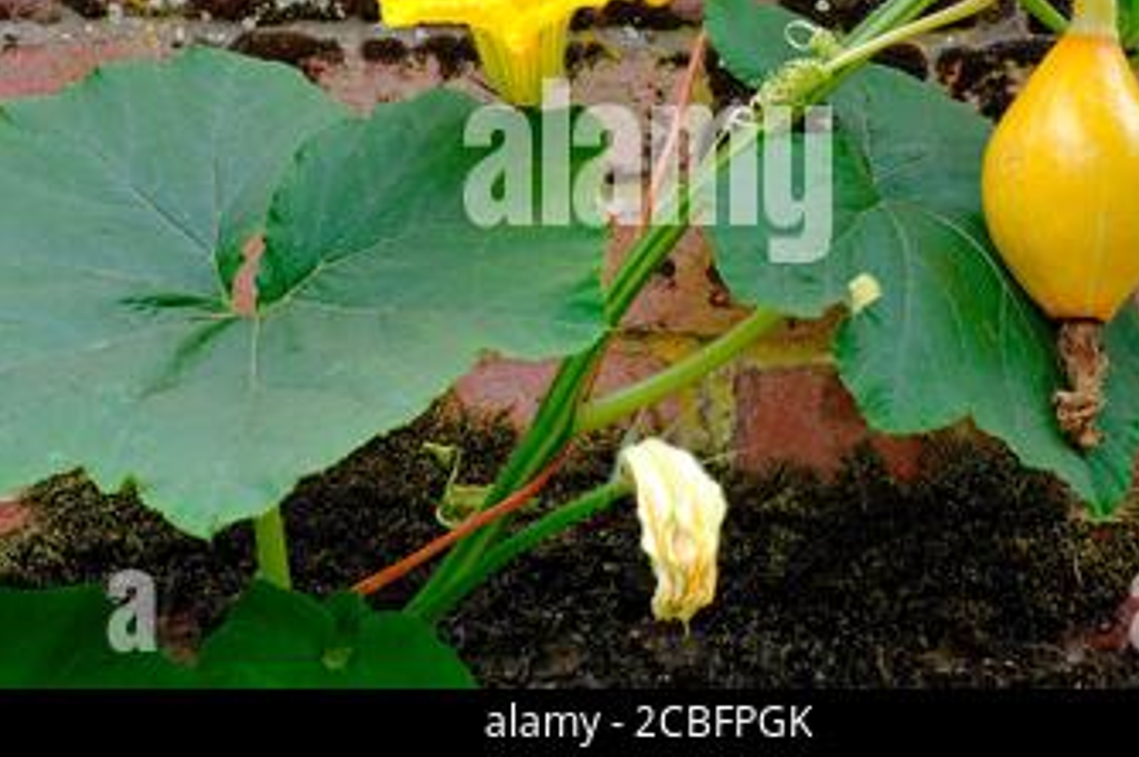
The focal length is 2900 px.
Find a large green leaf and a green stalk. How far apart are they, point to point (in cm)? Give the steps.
Large green leaf: at (946, 294), depth ~ 121.4 cm
Green stalk: at (550, 417), depth ~ 122.2 cm
Difference in the image plane ~ 17.4 cm
Depth difference = 122.2 - 121.4 = 0.8 cm
Straight-line distance = sqrt(difference in the image plane**2 + depth difference**2) = sqrt(17.4**2 + 0.8**2) = 17.4 cm
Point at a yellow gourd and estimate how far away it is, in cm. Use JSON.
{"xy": [1082, 185], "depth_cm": 119.1}
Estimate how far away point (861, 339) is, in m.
1.190
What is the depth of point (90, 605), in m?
1.198
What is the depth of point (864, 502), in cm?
136.3
